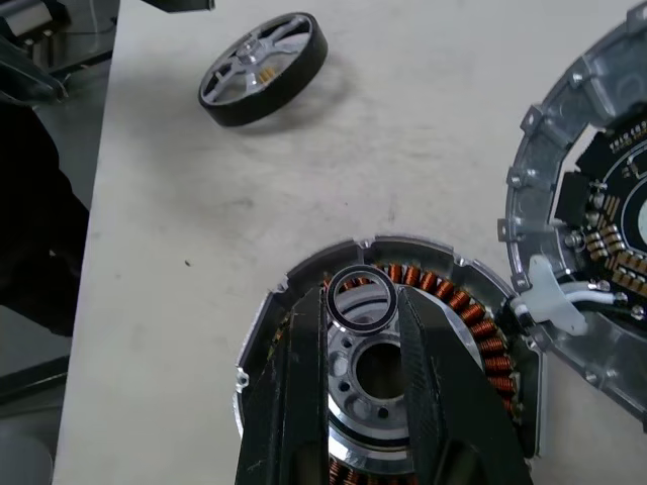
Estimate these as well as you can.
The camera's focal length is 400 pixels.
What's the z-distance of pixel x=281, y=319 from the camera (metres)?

0.135m

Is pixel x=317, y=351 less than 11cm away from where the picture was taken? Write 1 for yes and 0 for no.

1

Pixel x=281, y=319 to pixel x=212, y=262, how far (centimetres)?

6.3cm

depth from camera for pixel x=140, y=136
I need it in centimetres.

25.8cm

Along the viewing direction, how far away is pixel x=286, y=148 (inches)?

8.8in

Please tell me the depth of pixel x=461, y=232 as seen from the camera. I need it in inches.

6.6in

